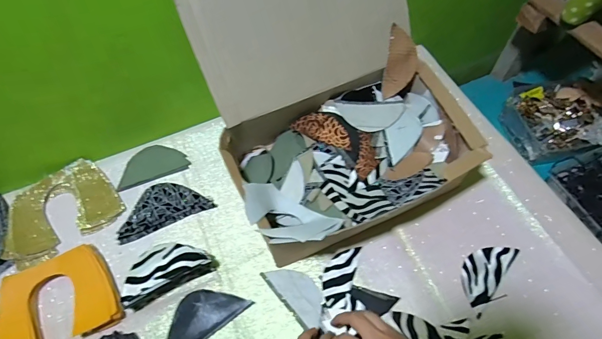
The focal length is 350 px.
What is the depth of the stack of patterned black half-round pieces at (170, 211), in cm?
56.6
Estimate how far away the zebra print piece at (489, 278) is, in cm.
49.8
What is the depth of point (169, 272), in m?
0.47
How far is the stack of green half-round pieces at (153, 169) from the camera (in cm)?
60.6
